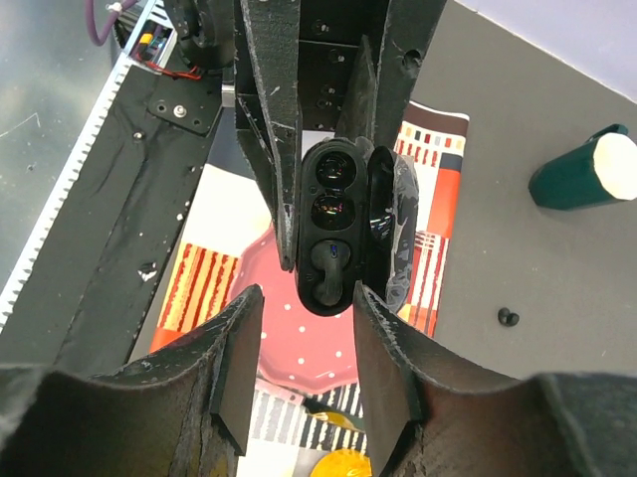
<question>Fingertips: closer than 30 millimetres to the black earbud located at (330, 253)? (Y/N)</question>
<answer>Y.</answer>
